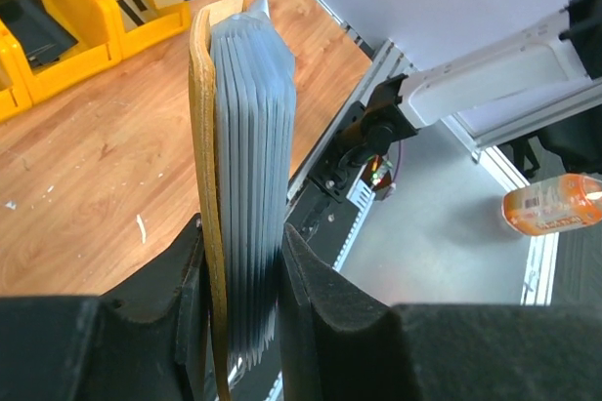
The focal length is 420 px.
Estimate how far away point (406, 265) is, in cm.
67.3
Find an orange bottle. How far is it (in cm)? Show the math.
Location: (567, 202)
Opposite edges: (563, 174), (575, 229)
Size in pixels = √((575 − 563)² + (229 − 174)²) = 56 px
Physical size ≈ 10.3 cm
Depth = focal length × physical size ÷ size in pixels = 420 × 10.3 ÷ 56 = 77.2 cm
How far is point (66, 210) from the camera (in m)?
0.451
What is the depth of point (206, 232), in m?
0.102
